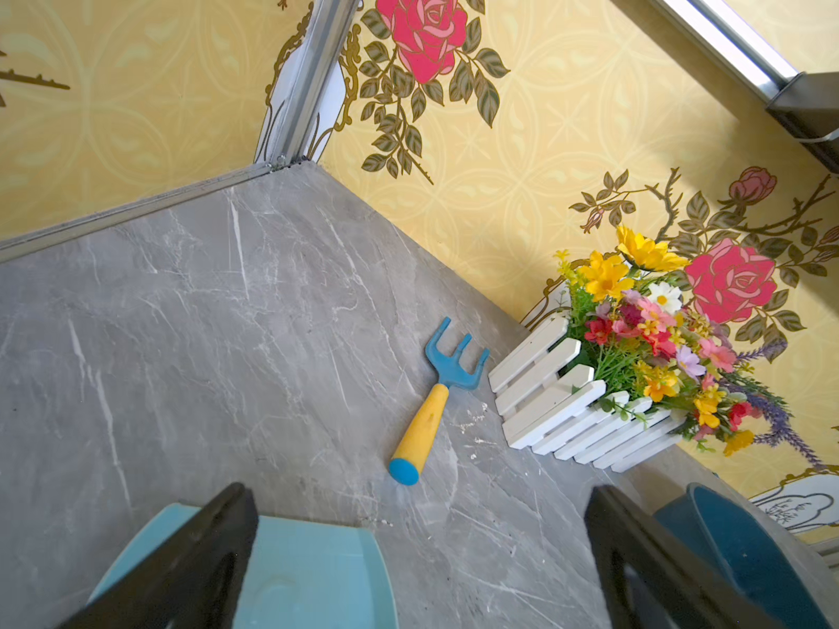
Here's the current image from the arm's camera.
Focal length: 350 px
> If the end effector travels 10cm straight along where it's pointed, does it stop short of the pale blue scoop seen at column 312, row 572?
Nope
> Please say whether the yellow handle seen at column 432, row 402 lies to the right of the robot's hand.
Yep
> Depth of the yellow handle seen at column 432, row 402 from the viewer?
32.5cm
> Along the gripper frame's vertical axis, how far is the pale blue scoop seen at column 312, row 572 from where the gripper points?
Down by 13.5cm
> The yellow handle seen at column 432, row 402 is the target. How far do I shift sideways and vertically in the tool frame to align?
Right by 1.6cm, down by 13.4cm
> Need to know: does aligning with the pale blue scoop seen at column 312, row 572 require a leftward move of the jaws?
Yep
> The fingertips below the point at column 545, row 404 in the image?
Yep
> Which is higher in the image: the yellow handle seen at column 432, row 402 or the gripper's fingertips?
The yellow handle seen at column 432, row 402
